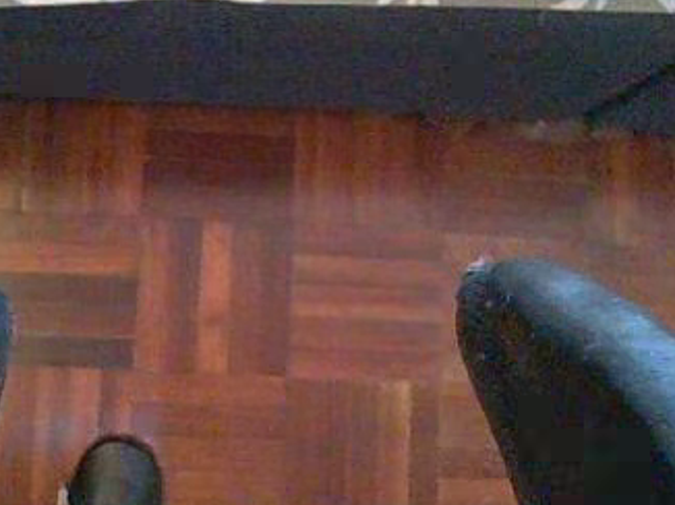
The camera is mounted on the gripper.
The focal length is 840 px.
Compared with the point at (133, 11), is the point at (224, 239) closer to the camera? Reply YES or NO.

NO

Compared with the point at (98, 13), is the point at (353, 212) closer to the camera? Reply YES or NO.

NO

Compared with the point at (471, 143), is the point at (468, 288) closer to the camera? Reply YES or NO.

YES

Can you tell how far the point at (657, 77) is from the camera in centimetres?

64.7

If I drew a straight line from the point at (471, 143) to the point at (98, 13), how long would it be in centimetres?

37.0

